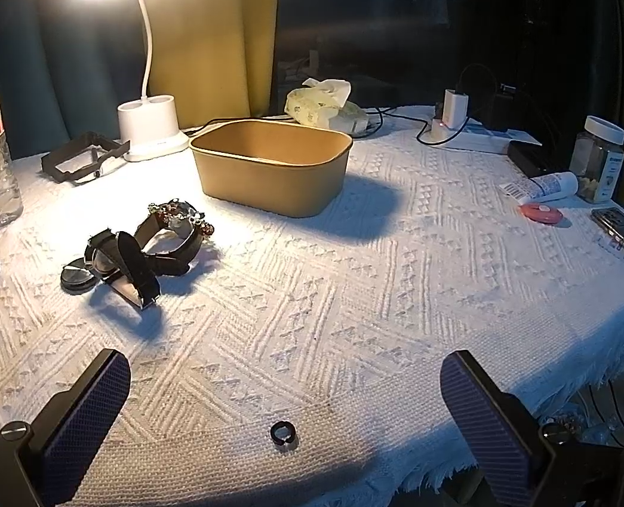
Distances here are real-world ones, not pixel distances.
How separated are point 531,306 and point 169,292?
0.920 feet

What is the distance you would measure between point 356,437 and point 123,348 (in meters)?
0.15

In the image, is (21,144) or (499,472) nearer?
(499,472)

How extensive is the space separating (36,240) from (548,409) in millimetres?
499

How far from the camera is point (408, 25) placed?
2.382 feet

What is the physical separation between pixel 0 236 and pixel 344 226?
37.6 cm

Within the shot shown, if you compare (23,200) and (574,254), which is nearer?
(574,254)

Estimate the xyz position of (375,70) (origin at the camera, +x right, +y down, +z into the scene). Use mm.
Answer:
(144, -393, 717)

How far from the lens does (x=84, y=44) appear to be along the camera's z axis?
42.8 cm

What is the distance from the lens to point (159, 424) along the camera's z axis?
17.1 centimetres

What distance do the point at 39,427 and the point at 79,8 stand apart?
607 millimetres

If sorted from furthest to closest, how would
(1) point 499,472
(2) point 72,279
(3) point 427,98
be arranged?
1. (3) point 427,98
2. (2) point 72,279
3. (1) point 499,472

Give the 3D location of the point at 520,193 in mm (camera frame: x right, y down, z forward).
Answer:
(251, -71, 386)

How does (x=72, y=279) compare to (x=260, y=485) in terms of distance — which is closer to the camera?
(x=260, y=485)

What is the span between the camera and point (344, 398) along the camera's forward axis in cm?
19.2

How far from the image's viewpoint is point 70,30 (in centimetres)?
40.3

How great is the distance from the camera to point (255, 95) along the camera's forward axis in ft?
2.00

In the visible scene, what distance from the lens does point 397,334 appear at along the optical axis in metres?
0.23

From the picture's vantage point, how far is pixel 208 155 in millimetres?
339

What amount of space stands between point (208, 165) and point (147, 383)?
229 mm

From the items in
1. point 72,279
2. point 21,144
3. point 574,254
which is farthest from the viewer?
point 21,144

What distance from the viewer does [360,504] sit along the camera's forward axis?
0.590 ft

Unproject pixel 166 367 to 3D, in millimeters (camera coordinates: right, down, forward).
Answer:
(-87, 70, 203)
